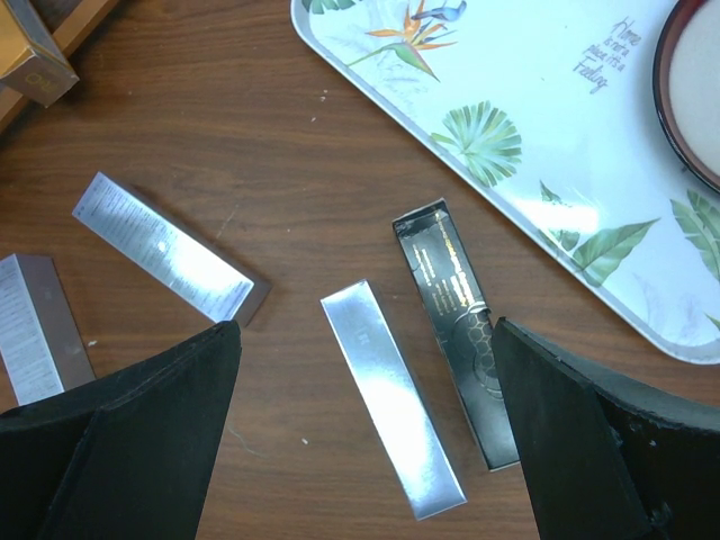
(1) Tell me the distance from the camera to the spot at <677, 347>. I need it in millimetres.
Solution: 318
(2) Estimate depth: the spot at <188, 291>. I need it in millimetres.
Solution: 344
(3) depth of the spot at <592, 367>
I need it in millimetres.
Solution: 100
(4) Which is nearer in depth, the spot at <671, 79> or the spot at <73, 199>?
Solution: spot at <671, 79>
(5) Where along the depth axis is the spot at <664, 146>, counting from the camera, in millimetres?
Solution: 329
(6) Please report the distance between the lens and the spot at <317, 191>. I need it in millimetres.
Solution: 374
